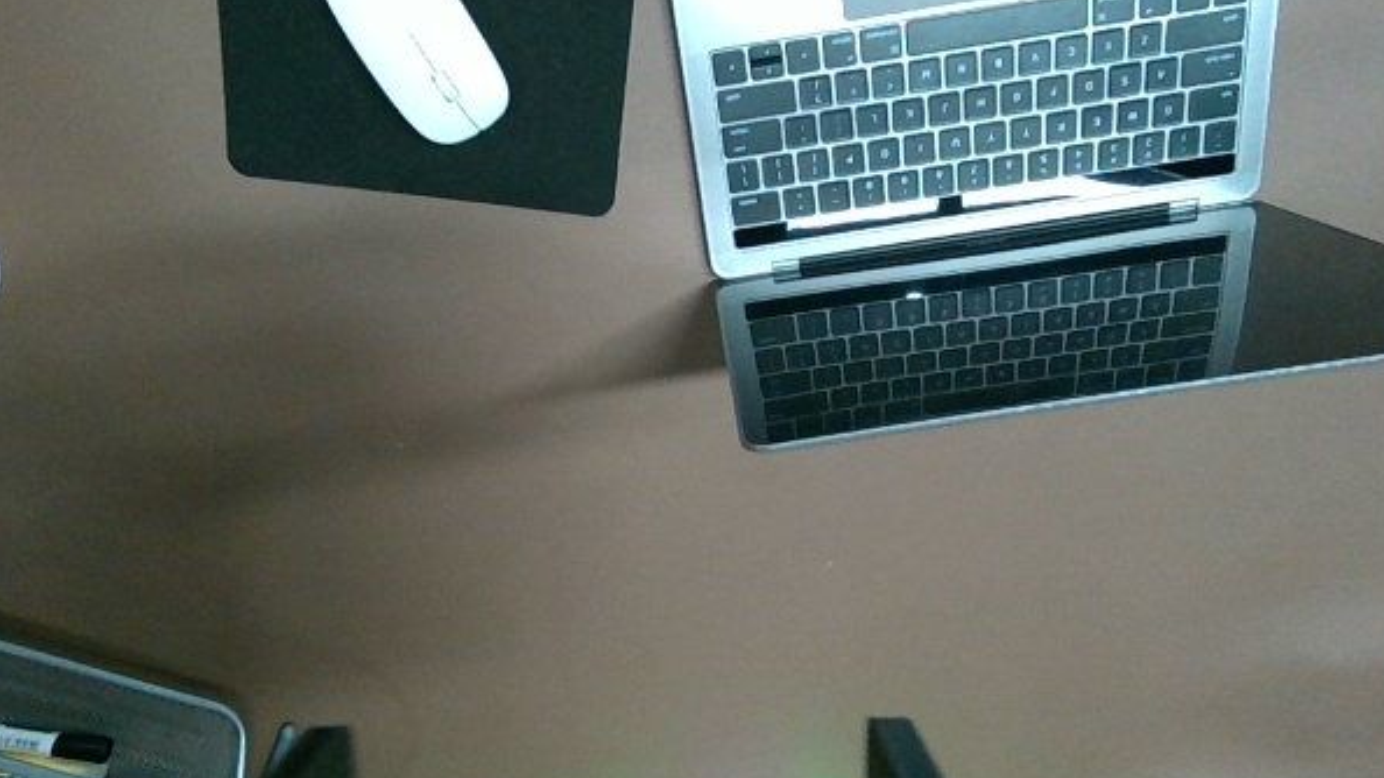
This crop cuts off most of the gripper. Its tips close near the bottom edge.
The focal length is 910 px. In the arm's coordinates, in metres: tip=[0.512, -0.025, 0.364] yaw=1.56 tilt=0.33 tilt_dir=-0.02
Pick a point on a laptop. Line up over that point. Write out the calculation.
Laptop: at (982, 36)
Going straight down, the gripper lands at: (651, 252)
Offset right in the picture: about 0.169 m
Offset up in the picture: about 0.110 m
Picture right, in the arm's axes = (cos(yaw), sin(yaw)) = (cos(1.56), sin(1.56)) = (0.011, 1.000)
Picture up, in the arm's axes = (-sin(yaw), cos(yaw)) = (-1.000, 0.011)
Move = offset right * picture right + offset up * picture up = 0.169 * (0.011, 1.000) + 0.110 * (-1.000, 0.011) = (-0.108, 0.170) m
New position = tip + move = (0.512, -0.025) + (-0.108, 0.170) = (0.404, 0.145) m
Length of the move = sqrt((-0.108)^2 + 0.170^2) = 0.201 m
Lined up before the move (within 0.02 m)? 0.201 >= 0.02, so no
